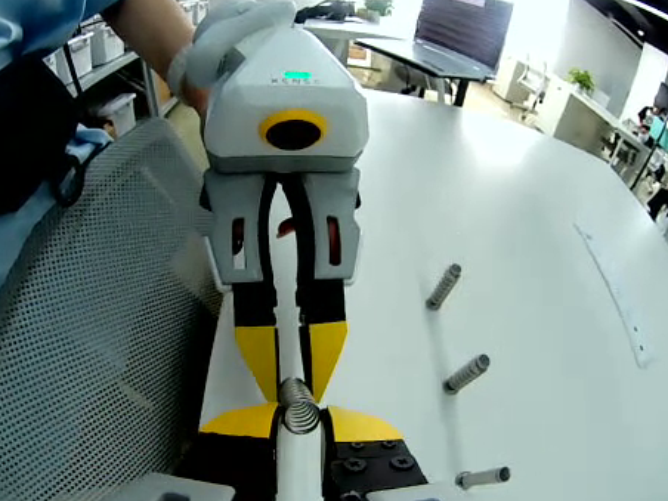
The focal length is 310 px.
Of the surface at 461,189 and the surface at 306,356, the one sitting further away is the surface at 461,189.
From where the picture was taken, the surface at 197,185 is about 11.8 inches away.
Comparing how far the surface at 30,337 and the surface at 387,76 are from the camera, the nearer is the surface at 30,337.
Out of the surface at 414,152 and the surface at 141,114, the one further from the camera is the surface at 141,114.
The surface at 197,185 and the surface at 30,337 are 8.8 inches apart.
